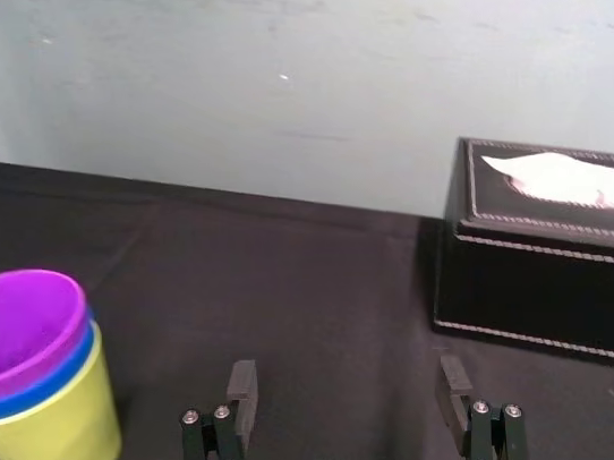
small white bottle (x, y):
no small white bottle in this image
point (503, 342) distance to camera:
30.1 cm
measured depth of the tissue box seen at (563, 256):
25.0 cm
